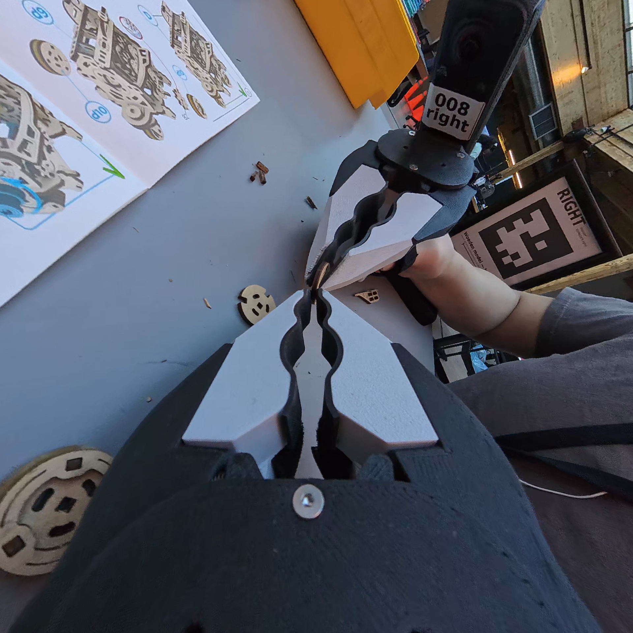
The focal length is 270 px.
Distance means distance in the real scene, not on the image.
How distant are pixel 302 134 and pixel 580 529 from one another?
396 millimetres

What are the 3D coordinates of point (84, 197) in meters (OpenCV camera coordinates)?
(-0.082, -0.042, 0.094)

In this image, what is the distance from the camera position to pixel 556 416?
9.75 inches

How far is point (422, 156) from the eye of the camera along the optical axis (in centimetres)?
19.1

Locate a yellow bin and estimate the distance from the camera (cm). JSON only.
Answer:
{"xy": [359, 44], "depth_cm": 35.6}

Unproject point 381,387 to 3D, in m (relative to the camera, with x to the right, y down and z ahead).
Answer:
(0.019, 0.021, 0.078)

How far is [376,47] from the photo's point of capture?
0.353 m

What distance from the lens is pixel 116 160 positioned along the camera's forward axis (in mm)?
109

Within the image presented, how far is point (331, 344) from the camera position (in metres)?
0.102

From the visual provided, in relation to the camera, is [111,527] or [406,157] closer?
[111,527]

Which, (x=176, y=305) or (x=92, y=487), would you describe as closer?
(x=92, y=487)

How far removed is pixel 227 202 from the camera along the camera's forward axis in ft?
0.505

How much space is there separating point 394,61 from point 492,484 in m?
0.488

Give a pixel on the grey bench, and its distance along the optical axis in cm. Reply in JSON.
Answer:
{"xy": [120, 308], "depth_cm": 9.7}

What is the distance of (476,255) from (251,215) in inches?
30.59

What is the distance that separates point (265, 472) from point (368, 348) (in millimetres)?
50

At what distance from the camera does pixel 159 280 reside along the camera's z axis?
111mm

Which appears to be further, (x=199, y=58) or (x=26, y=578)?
(x=199, y=58)

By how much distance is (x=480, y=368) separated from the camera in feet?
6.693

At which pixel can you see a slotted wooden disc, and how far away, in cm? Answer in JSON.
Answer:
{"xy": [256, 304], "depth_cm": 14.5}

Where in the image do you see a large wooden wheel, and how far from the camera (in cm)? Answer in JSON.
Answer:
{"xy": [44, 507], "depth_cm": 6.7}
